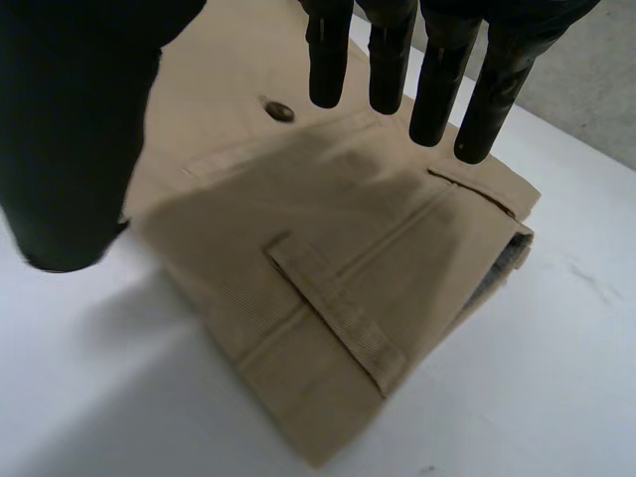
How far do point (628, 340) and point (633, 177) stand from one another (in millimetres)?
391

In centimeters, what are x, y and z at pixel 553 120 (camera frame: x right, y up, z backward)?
(34.3, 16.5, -55.9)

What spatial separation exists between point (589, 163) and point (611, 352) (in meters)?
0.36

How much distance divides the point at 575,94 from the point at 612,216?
0.820 feet

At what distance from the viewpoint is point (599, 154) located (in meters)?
0.53

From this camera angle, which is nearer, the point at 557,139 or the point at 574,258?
the point at 574,258

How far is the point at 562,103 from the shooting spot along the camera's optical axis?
544mm

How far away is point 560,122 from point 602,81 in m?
0.07

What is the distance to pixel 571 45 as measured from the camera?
51.1cm

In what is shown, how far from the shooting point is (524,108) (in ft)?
1.87

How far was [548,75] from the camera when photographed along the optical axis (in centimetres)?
53.8

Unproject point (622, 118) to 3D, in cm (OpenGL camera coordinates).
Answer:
(41.1, 15.5, -51.7)

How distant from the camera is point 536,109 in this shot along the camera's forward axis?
0.56 metres

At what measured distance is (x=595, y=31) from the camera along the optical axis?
49.3 cm

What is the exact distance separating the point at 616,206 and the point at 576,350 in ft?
0.90

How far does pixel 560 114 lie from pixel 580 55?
0.254ft

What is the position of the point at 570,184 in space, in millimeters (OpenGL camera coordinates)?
(261, 52, -395)

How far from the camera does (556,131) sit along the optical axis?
0.54 m

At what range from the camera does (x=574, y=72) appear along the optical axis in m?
0.52
